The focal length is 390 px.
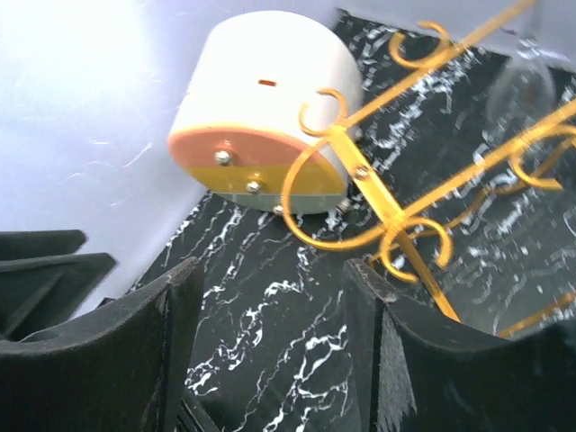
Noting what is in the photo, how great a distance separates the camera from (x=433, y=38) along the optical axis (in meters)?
0.658

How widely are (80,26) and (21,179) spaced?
0.750 feet

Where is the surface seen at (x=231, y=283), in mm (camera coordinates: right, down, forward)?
(-93, 113, 647)

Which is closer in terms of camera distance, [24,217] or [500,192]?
[500,192]

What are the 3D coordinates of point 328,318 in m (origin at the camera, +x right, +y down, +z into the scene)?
(0.058, 0.144, 0.549)

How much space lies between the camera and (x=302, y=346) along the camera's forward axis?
0.550 m

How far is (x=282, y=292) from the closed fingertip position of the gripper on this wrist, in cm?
46.0

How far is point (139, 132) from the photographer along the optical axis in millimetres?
639

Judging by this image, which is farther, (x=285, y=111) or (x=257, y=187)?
(x=257, y=187)

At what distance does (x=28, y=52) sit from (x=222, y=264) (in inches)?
15.84

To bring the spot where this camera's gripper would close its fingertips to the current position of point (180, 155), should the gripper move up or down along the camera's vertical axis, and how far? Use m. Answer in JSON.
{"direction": "up", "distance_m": 0.097}

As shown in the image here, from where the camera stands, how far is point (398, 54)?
65.7cm

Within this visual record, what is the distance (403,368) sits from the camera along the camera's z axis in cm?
7.2

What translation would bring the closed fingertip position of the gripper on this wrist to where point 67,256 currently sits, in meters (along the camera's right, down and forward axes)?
(-0.144, 0.009, 0.116)

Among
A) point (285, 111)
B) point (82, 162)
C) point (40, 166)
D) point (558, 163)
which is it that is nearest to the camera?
point (285, 111)

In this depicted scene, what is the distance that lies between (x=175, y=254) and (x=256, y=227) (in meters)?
0.178

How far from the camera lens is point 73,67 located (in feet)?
1.745

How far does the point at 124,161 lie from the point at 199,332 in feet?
1.009

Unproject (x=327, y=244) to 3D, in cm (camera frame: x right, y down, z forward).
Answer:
(5.8, 4.2, 58.0)

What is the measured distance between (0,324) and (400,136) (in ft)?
1.800

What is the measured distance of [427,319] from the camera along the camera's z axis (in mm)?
85

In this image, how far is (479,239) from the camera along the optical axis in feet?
1.642

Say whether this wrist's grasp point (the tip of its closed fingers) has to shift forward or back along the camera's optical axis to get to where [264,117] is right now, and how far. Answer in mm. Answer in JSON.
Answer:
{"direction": "forward", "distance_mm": 268}

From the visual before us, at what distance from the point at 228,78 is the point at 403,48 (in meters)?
0.381

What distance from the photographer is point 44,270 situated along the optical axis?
252 mm

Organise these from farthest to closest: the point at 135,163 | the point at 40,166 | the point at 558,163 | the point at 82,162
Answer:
the point at 135,163, the point at 82,162, the point at 40,166, the point at 558,163
